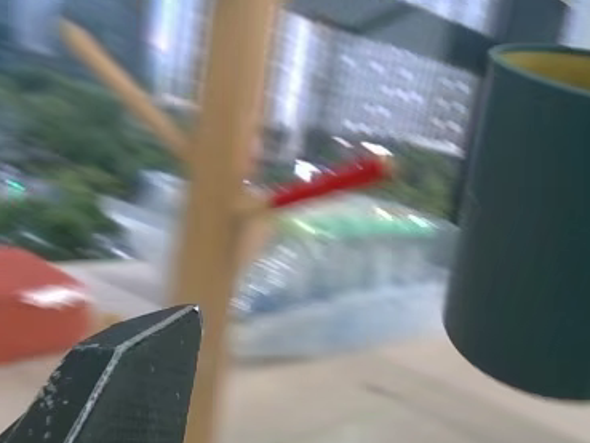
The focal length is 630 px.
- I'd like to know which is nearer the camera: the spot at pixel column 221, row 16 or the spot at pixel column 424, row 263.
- the spot at pixel column 221, row 16
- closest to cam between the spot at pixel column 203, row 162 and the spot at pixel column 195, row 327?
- the spot at pixel column 195, row 327
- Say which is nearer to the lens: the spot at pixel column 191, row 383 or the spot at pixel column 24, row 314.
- the spot at pixel column 191, row 383
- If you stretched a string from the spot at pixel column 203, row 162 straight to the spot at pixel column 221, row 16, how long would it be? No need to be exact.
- 0.05 m
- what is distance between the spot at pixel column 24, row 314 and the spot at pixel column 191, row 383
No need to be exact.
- 0.37 m
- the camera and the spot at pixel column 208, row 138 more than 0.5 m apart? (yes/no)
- no
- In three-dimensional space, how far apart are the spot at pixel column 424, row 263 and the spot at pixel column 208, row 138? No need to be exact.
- 0.44 m
